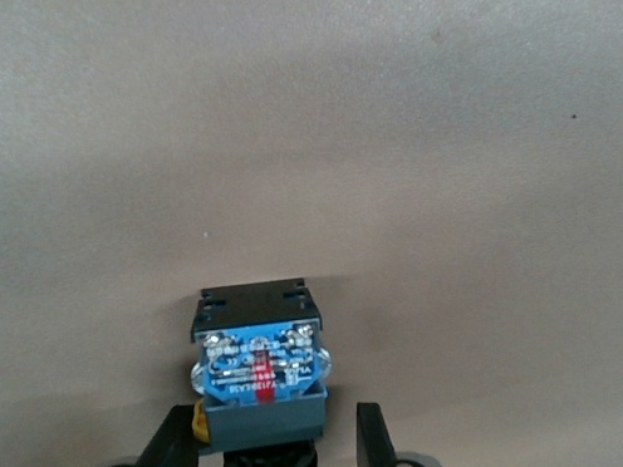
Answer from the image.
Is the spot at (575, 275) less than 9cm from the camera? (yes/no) No.
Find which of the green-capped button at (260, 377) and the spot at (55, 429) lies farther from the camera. The spot at (55, 429).
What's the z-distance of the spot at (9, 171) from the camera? 0.127m.
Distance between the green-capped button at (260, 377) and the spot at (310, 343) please 0.015m.
